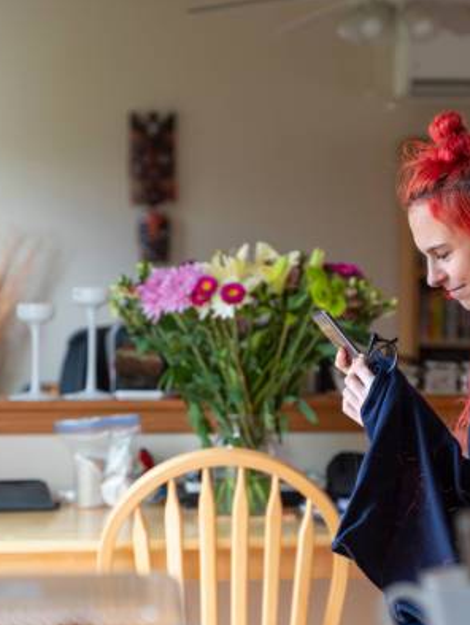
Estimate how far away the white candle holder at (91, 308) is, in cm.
281.8
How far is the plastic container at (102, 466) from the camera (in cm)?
256.8
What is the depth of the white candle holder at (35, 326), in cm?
284.0
